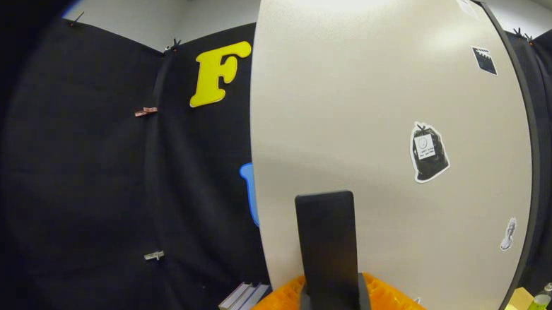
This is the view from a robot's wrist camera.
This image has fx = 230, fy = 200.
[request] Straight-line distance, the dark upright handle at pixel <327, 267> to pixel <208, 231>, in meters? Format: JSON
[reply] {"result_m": 0.79}
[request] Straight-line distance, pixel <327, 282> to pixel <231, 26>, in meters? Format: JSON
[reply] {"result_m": 1.08}
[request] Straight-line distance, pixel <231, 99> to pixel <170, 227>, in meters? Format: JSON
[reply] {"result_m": 0.61}
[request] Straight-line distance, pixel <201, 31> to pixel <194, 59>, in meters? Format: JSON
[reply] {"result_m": 0.19}
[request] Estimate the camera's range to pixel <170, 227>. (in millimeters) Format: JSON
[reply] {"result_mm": 839}
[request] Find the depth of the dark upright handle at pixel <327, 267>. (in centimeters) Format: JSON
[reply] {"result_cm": 10}
